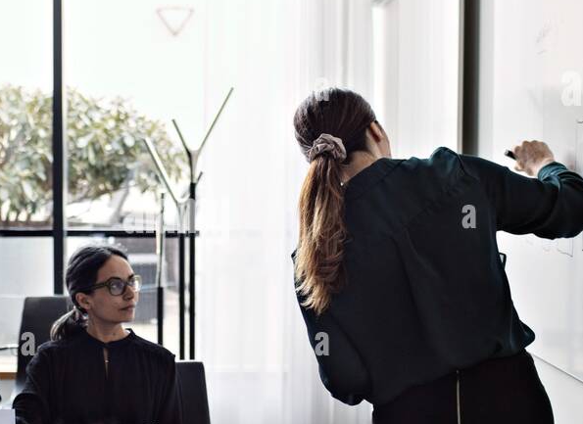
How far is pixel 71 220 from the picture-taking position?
16.5 feet

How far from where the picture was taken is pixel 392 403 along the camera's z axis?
2228mm

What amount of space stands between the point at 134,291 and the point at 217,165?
1.82m

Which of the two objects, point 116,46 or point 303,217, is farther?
point 116,46

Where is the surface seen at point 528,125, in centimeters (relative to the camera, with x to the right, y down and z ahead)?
(58, -21, 268)

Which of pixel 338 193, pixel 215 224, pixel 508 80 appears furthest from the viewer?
pixel 215 224

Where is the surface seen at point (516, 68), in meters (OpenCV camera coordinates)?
(0.57, -0.37, 2.80)

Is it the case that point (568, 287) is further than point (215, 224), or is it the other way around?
point (215, 224)

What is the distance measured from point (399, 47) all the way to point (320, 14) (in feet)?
2.21

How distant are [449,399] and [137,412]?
3.61 ft

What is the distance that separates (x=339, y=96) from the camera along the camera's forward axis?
2.32 m

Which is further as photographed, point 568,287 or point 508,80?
point 508,80

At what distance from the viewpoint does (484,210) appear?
84.2 inches

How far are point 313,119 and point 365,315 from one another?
0.45 meters

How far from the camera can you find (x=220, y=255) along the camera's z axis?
4833 mm

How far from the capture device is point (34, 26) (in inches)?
196

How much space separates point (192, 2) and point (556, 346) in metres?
2.98

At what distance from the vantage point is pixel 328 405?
4846mm

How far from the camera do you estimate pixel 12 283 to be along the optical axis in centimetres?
497

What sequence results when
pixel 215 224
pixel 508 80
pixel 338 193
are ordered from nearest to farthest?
pixel 338 193, pixel 508 80, pixel 215 224

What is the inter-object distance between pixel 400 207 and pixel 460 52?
3.93 ft

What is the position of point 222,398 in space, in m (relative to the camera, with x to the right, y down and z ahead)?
(-0.32, 0.87, 4.86)

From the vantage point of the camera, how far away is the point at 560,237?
226 centimetres
